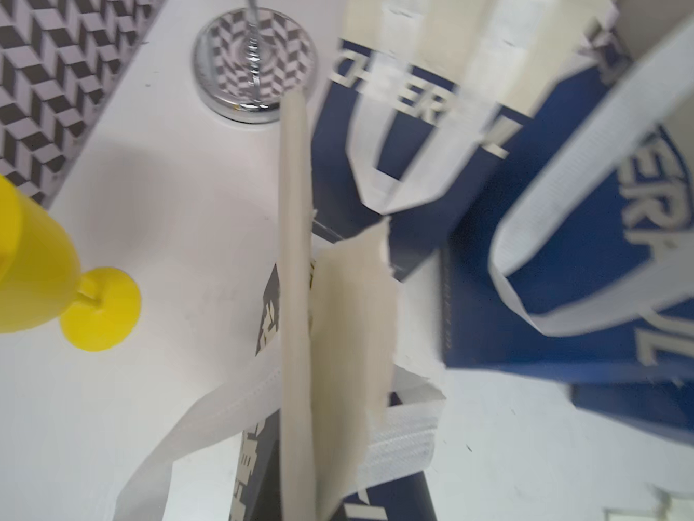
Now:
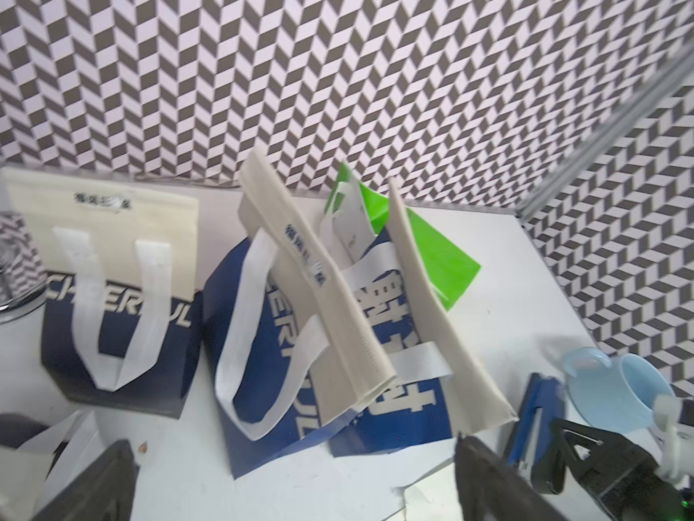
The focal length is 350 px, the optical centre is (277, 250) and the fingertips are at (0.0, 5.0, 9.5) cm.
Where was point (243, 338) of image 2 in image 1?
[555, 202]
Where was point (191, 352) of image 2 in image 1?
[474, 200]
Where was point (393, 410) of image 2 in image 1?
out of view
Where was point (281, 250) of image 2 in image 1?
out of view
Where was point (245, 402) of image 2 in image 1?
[521, 287]
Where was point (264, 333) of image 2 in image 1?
[591, 203]
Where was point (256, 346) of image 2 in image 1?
[572, 218]
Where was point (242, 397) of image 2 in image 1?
[521, 279]
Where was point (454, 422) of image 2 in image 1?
out of view
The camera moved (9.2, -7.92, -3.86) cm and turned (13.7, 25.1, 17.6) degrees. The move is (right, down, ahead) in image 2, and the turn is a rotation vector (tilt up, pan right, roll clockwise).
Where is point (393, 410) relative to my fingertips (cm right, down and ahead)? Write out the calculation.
In image 1: out of view, so can't triangulate
Depth ~ 32.1 cm
Right of the camera ~ 10.5 cm
Down from the camera ~ 13.6 cm
From the fingertips = (right, down, depth) - fingertips = (10.5, 13.6, 32.1) - (0.0, 5.0, 9.5) = (10.5, 8.6, 22.6) cm
Would the fingertips close on that exact spot? no
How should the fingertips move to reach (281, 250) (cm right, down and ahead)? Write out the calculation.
In image 1: out of view, so can't triangulate
Depth ~ 27.2 cm
Right of the camera = (x - centre x) * depth / focal length = (281 - 277) * 27.2 / 350 = 0.3 cm
Down from the camera = (y - centre y) * depth / focal length = (250 - 250) * 27.2 / 350 = 0.0 cm
From the fingertips = (right, down, depth) - fingertips = (0.3, 0.0, 27.2) - (0.0, 5.0, 9.5) = (0.3, -5.0, 17.7) cm
Would the fingertips close on that exact spot? no
